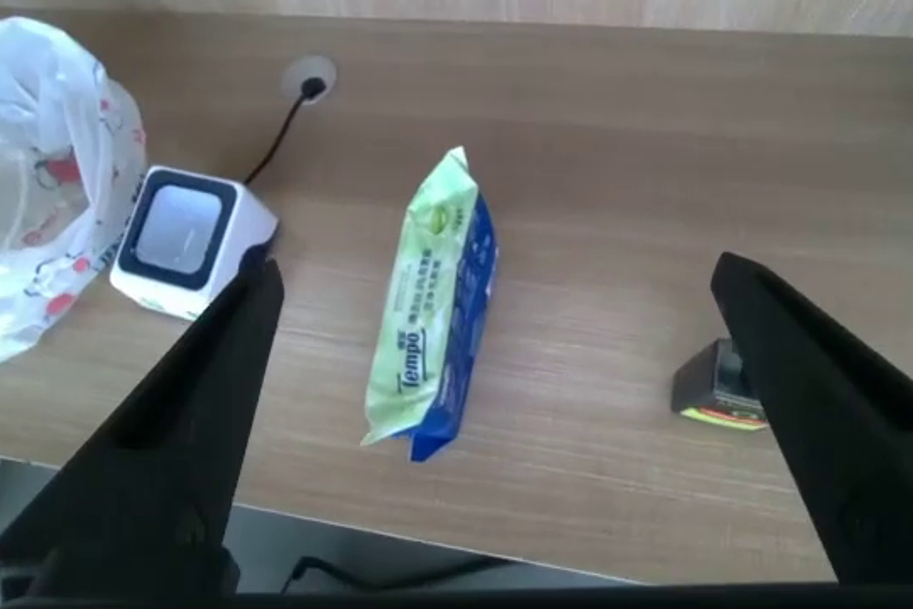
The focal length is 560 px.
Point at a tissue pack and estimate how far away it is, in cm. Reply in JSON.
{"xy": [435, 313], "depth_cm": 35.1}
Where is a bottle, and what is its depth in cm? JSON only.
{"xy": [726, 386], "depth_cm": 31.9}
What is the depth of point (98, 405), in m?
0.47
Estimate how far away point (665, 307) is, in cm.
44.0
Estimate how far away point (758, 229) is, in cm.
45.3
